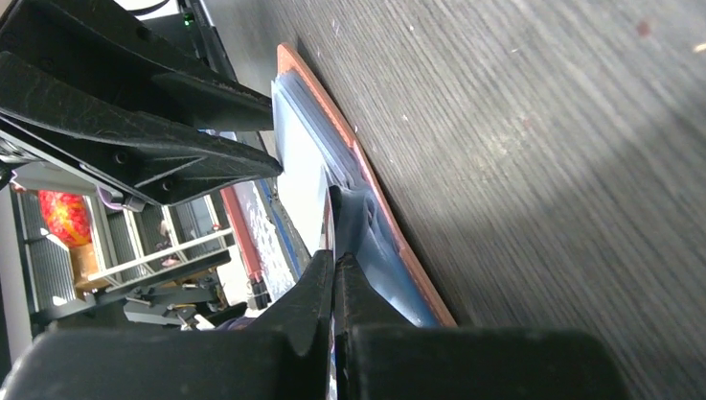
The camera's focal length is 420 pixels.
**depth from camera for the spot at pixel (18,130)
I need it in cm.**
~17.9 centimetres

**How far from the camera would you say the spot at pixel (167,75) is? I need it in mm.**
~200 millimetres

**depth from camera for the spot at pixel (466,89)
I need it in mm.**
~84 millimetres

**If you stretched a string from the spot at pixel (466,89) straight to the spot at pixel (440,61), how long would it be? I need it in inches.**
~0.4 inches

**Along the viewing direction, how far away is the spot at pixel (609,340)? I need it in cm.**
~7.0 centimetres

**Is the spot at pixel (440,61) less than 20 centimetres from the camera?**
yes

